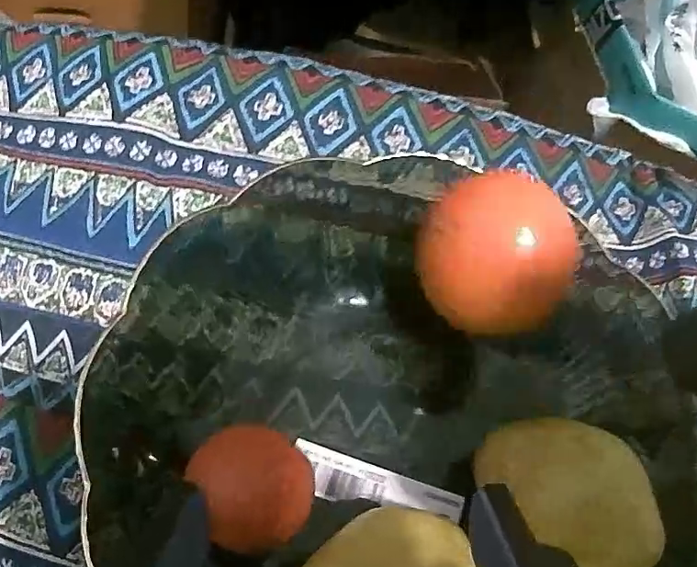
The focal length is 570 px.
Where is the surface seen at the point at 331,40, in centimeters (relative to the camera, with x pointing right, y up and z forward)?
(-2.3, 34.2, 74.1)

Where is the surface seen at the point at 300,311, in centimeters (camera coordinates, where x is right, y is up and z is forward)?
(-2.1, -1.2, 25.0)

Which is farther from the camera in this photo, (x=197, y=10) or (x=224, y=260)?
(x=197, y=10)

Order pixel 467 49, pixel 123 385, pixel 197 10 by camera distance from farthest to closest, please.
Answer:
pixel 467 49
pixel 197 10
pixel 123 385

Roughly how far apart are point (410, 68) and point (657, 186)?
0.463m

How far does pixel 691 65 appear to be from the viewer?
485mm

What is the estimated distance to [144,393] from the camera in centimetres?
21.0

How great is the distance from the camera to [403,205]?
10.45 inches

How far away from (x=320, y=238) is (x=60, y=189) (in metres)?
0.133

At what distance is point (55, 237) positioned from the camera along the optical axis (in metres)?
0.241

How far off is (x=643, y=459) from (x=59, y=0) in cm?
81.6

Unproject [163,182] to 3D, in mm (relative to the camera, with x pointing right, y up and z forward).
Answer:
(-90, 51, 264)

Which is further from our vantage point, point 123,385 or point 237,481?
point 123,385

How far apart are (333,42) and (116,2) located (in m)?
0.304

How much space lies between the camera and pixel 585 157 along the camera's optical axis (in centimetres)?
31.5

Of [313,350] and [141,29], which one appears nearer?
[313,350]

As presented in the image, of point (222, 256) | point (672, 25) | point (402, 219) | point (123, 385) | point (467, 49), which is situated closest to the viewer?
point (123, 385)

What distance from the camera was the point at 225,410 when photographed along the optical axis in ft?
0.726

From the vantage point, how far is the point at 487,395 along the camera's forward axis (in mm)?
243

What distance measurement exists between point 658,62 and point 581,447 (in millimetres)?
507

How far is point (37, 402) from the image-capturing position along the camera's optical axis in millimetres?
205

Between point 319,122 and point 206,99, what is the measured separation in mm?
62

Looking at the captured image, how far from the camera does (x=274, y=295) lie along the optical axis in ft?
0.819
